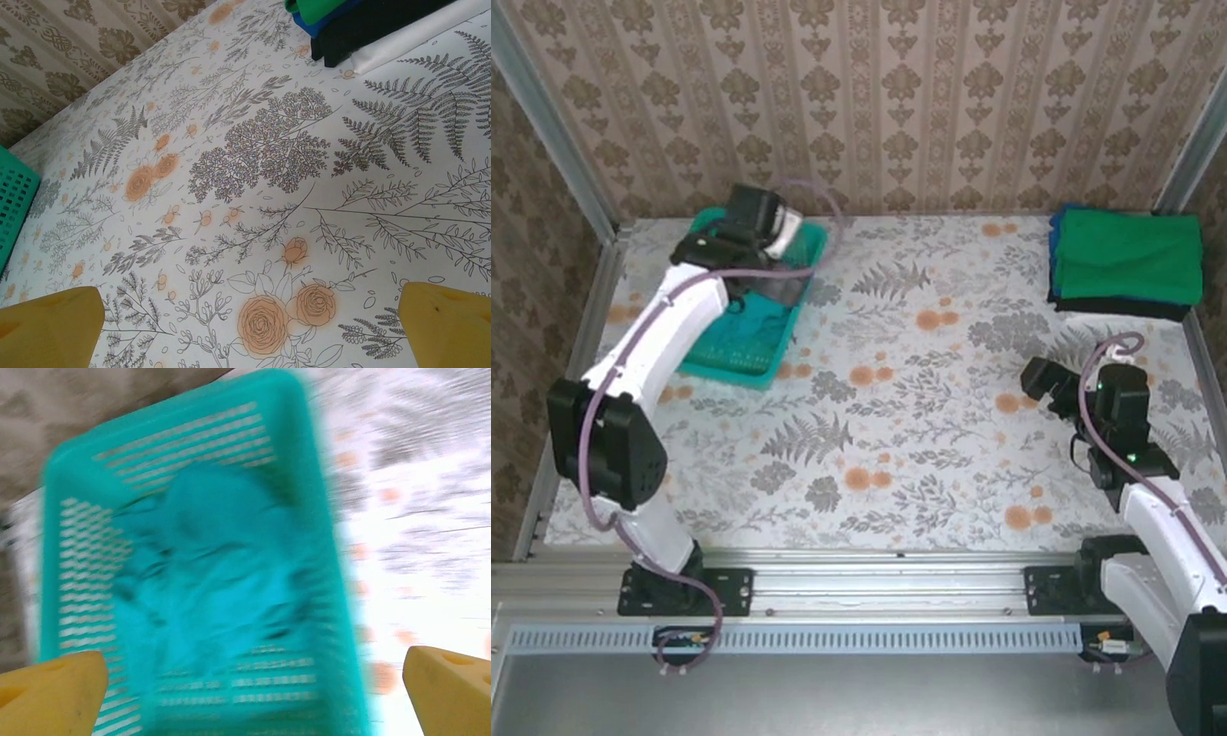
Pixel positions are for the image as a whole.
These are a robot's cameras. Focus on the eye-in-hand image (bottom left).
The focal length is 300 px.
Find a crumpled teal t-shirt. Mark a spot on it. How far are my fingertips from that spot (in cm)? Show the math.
Where the fingertips would meet: at (253, 661), depth ≈ 9.4 cm
Crumpled teal t-shirt: at (215, 590), depth ≈ 27.2 cm
Forward = object depth - fingertip depth = 27.2 - 9.4 = 17.8 cm
Right of the fingertips ≈ -3.2 cm
Down from the fingertips ≈ 0.0 cm
Distance = √(forward² + right² + down²) = √(17.8² + (-3.2)² + 0.0²) = 18.1 cm
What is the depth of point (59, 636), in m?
0.260
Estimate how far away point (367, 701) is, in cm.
18.4
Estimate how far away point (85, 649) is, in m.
0.279
